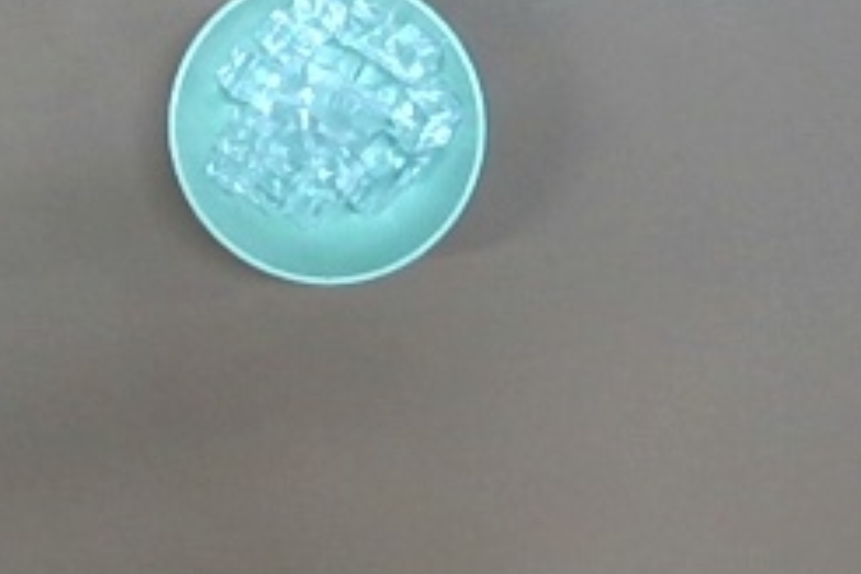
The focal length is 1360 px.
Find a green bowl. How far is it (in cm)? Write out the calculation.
Position in the image: (358, 246)
Edge pixels: (169, 127), (484, 127)
Size in the image = 484 - 169 = 315 px
Physical size ≈ 13.5 cm
Depth = focal length * physical size / size in the image = 1360 * 13.5 / 315 = 58.3 cm
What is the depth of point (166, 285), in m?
0.64
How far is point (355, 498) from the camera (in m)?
0.66
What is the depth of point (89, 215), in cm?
63.5
